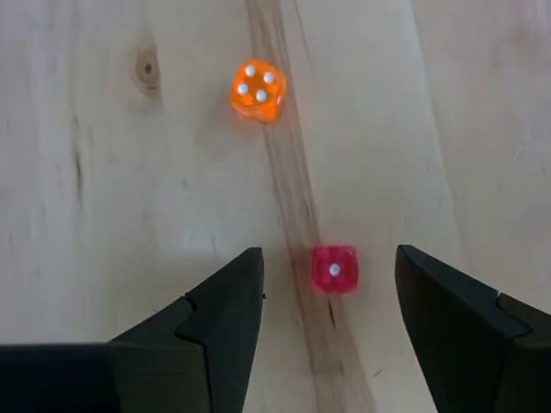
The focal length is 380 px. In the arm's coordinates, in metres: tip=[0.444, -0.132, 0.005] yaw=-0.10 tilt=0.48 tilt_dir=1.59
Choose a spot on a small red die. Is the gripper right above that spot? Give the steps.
Small red die: at (333, 257)
Spot straight below the gripper: (339, 268)
Offset right in the image: about -0.001 m
Offset up in the image: about 0.003 m
Image right, in the arm's axes = (cos(yaw), sin(yaw)) = (cos(-0.10), sin(-0.10)) = (0.995, -0.100)
Image up, in the arm's axes = (-sin(yaw), cos(yaw)) = (0.100, 0.995)
Move = offset right * image right + offset up * image up = -0.001 * (0.995, -0.100) + 0.003 * (0.100, 0.995) = (-0.001, 0.003) m
Goal = tip + move = (0.444, -0.132) + (-0.001, 0.003) = (0.443, -0.129) m
Distance to move = sqrt((-0.001)^2 + 0.003^2) = 0.003 m
Lined up (within 0.02 m)? 0.003 < 0.02, so yes
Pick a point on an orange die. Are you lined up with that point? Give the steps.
Orange die: at (260, 82)
Spot straight below the gripper: (339, 268)
Offset right in the image: about -0.023 m
Offset up in the image: about 0.055 m
Image right, in the arm's axes = (cos(yaw), sin(yaw)) = (cos(-0.10), sin(-0.10)) = (0.995, -0.100)
Image up, in the arm's axes = (-sin(yaw), cos(yaw)) = (0.100, 0.995)
Move = offset right * image right + offset up * image up = -0.023 * (0.995, -0.100) + 0.055 * (0.100, 0.995) = (-0.017, 0.057) m
Goal = tip + move = (0.444, -0.132) + (-0.017, 0.057) = (0.427, -0.075) m
Distance to move = sqrt((-0.017)^2 + 0.057^2) = 0.059 m
Lined up (within 0.02 m)? 0.059 >= 0.02, so no
